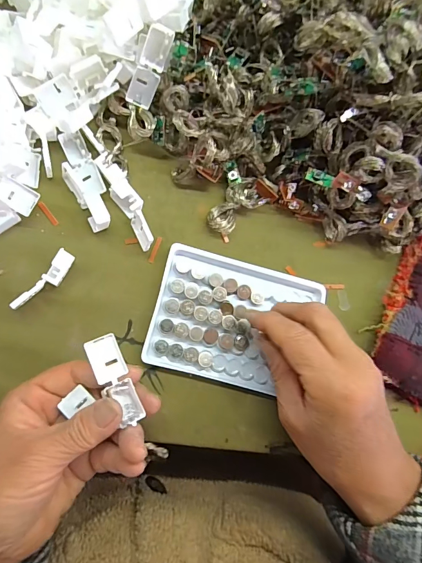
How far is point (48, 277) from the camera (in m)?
0.258
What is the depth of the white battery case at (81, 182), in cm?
28.2
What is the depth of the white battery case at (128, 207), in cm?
28.1
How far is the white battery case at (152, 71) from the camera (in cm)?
26.7
